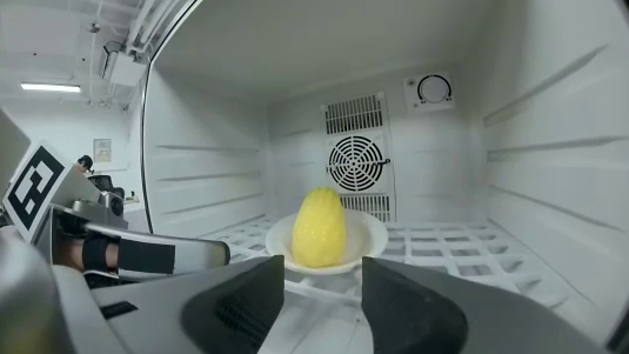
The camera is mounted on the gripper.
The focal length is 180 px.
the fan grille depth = 254 mm
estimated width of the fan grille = 82 mm
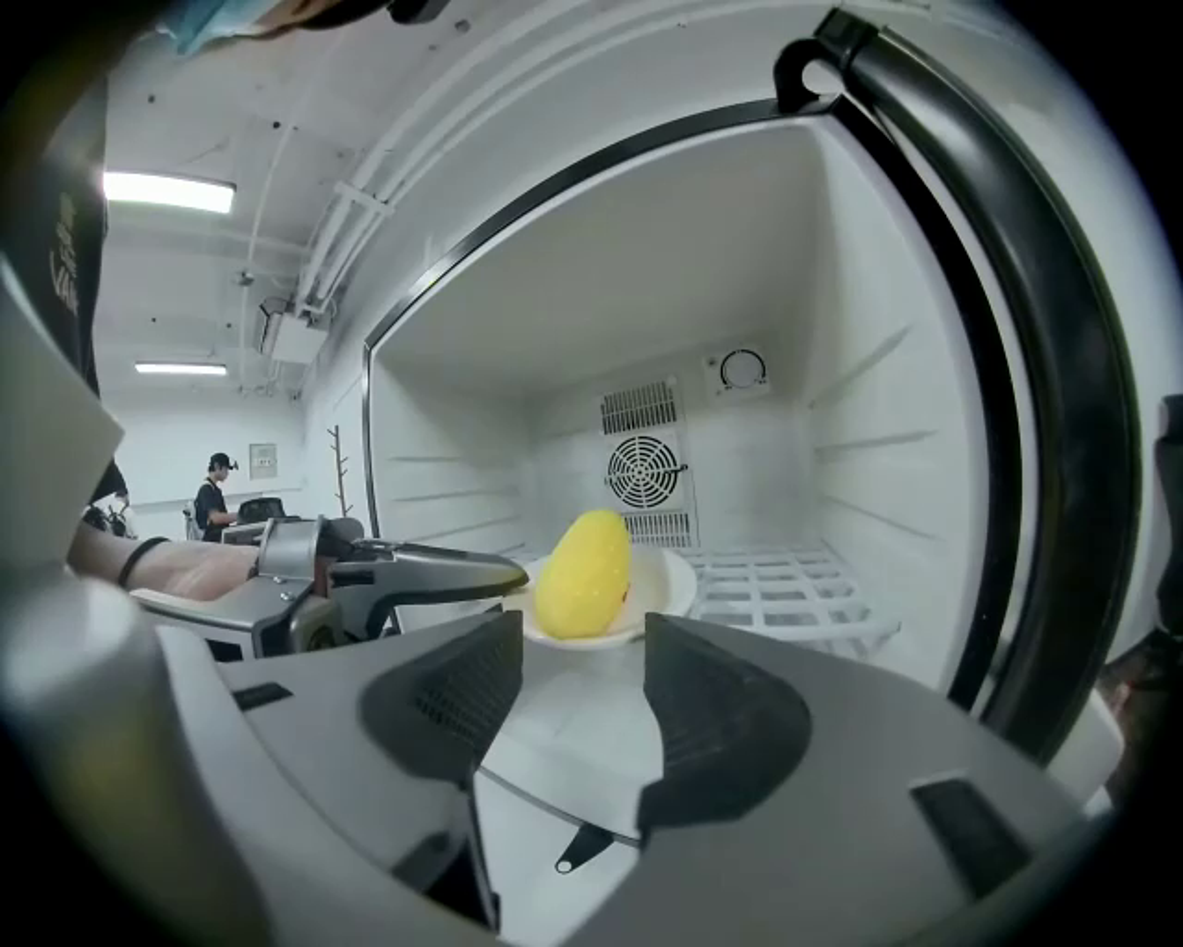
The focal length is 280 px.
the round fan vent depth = 309 mm
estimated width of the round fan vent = 83 mm
